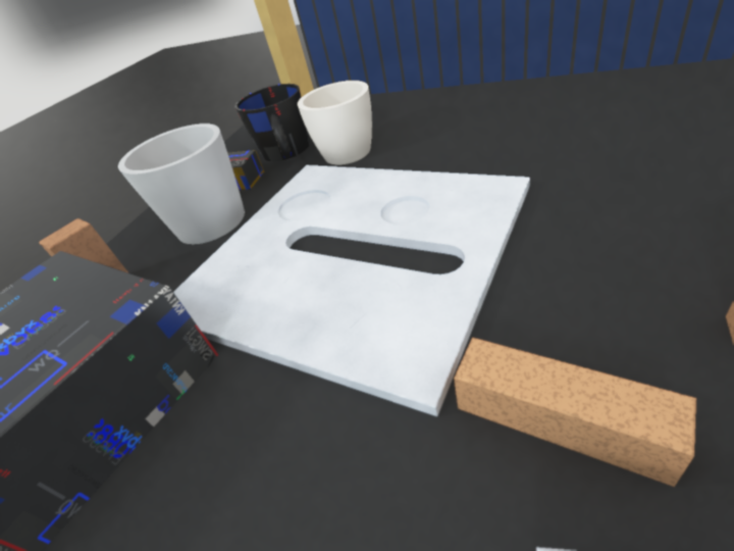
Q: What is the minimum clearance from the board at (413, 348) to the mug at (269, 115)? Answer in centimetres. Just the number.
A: 2.0
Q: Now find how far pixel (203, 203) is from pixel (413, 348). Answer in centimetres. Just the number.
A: 22.3
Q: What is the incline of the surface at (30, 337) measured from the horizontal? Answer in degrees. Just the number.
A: 0
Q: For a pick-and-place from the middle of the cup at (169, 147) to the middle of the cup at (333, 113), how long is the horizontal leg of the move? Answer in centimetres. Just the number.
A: 15.8
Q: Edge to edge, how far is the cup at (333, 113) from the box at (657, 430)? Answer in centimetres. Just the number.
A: 26.7
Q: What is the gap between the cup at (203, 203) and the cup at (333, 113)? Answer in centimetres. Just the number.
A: 8.1
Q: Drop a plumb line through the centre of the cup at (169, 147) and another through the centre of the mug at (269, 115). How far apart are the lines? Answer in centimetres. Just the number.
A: 14.4
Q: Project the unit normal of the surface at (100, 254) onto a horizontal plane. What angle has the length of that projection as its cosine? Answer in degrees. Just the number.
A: 0
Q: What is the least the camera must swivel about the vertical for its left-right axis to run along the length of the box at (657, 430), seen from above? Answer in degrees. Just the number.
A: 30
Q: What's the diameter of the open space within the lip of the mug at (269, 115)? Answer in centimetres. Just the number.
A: 6.7
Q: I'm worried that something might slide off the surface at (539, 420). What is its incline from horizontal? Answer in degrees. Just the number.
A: 90
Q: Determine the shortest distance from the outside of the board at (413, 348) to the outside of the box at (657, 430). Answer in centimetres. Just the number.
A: 0.8
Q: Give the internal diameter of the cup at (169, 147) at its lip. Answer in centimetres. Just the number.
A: 7.6
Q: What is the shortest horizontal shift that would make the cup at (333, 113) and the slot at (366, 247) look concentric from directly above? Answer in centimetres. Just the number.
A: 18.2
